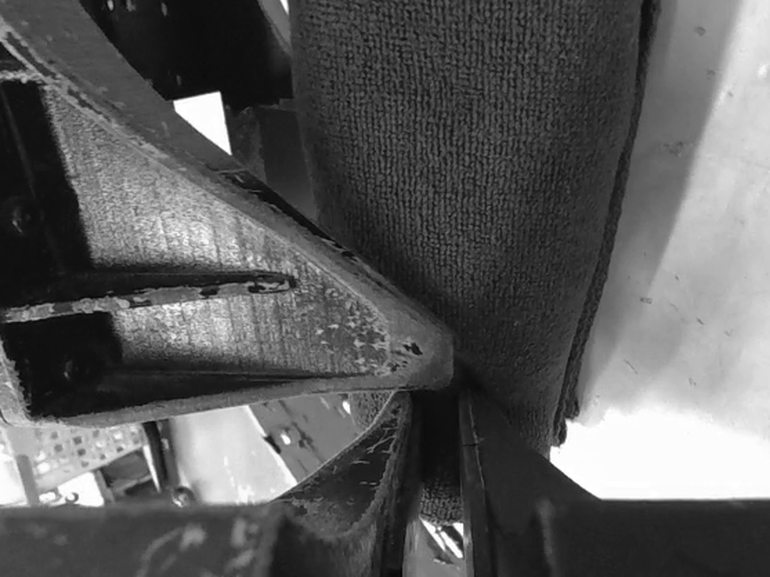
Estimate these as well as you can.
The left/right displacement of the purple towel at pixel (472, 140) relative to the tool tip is 0.5 cm to the right.
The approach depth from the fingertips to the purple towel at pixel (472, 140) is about 1.0 cm.
